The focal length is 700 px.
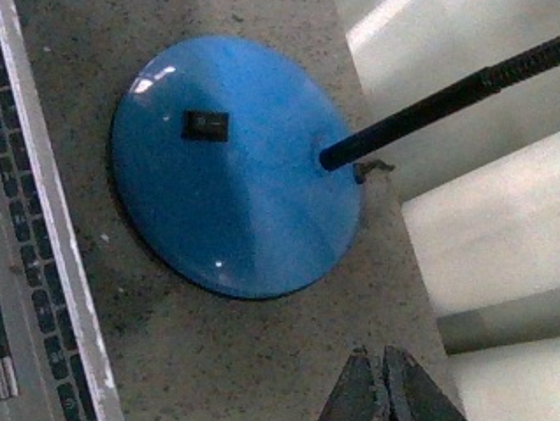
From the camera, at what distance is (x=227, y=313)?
1.114 feet

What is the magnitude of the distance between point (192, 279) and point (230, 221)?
0.03 metres

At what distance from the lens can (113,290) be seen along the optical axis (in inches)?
12.34

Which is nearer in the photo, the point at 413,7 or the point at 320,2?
the point at 413,7

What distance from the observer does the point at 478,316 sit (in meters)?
0.41

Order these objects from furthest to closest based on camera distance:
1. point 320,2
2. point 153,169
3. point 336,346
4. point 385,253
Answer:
point 320,2
point 385,253
point 336,346
point 153,169

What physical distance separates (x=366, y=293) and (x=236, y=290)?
8.8 cm

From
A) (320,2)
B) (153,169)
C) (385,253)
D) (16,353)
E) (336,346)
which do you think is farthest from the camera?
(320,2)

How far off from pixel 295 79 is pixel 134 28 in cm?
8.9

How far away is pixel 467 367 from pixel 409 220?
94 mm

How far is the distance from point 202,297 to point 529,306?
176mm

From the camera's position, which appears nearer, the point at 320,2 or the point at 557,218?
the point at 557,218

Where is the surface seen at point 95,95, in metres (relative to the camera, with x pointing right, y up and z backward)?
(-0.088, 0.055, -0.338)

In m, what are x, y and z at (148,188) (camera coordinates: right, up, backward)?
(-0.060, 0.010, -0.322)

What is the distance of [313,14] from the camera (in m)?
0.43

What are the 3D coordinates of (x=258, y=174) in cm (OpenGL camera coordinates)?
(-1.0, 1.8, -34.4)

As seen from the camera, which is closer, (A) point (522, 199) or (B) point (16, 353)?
(B) point (16, 353)

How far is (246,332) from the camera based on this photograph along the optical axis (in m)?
0.34

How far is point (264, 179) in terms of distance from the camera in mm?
344

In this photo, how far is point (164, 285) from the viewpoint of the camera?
0.33 m

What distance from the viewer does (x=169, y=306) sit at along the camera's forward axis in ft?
1.07

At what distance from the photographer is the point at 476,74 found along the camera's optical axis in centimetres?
27.2
